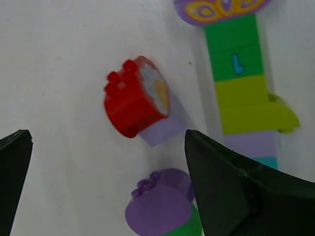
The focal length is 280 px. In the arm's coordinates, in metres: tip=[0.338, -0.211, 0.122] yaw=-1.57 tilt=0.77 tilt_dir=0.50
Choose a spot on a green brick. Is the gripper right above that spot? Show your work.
Green brick: at (181, 235)
Going straight down, the gripper lands at: (136, 115)
Gap right in the image: about 0.029 m
Gap up in the image: about -0.105 m
Image right, in the arm's axes = (cos(yaw), sin(yaw)) = (cos(-1.57), sin(-1.57)) = (0.001, -1.000)
Image up, in the arm's axes = (-sin(yaw), cos(yaw)) = (1.000, 0.001)
Move = gap right * image right + gap up * image up = 0.029 * (0.001, -1.000) + (-0.105) * (1.000, 0.001) = (-0.105, -0.029) m
Goal = tip + move = (0.338, -0.211) + (-0.105, -0.029) = (0.233, -0.240) m
Distance to move = sqrt((-0.105)^2 + (-0.029)^2) = 0.109 m
Lined up (within 0.02 m)? 0.109 >= 0.02, so no
